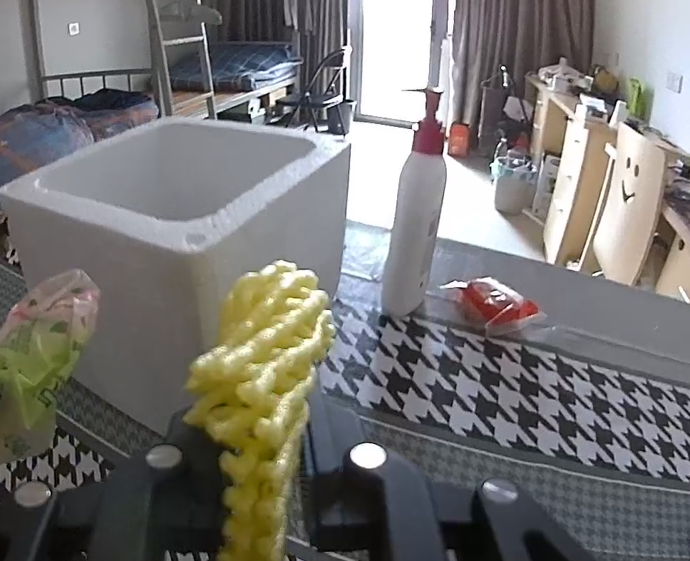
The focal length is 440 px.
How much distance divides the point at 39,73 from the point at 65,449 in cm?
265.8

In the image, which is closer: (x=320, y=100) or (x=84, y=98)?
(x=84, y=98)

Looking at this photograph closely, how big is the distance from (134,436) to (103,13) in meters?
3.13

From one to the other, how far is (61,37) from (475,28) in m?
3.04

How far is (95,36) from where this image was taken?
2.25 metres

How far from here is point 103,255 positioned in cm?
18.0

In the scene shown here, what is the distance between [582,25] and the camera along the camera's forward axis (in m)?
2.67

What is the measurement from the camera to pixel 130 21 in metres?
2.51

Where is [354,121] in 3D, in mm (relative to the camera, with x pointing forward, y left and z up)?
(3788, -120, 1430)

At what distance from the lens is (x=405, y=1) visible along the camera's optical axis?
3148 millimetres

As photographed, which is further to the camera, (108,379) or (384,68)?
(384,68)

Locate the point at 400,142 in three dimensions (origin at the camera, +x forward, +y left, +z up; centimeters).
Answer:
(334.8, -47.0, 107.9)

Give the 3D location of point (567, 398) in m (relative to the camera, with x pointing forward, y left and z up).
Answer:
(0.319, -0.187, -0.096)

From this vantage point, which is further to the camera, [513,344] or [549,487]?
[513,344]

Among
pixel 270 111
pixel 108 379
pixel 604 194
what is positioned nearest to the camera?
pixel 108 379

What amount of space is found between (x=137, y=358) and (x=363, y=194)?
2.34 metres

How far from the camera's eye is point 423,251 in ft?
1.17

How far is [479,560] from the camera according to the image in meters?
0.06

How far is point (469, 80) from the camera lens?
3.19 meters

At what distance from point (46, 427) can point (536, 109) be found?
3.04 meters

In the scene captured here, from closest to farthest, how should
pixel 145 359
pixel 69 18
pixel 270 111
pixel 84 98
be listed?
pixel 145 359, pixel 84 98, pixel 69 18, pixel 270 111

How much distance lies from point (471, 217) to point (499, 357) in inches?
83.19

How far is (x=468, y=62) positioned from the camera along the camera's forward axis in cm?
313.7
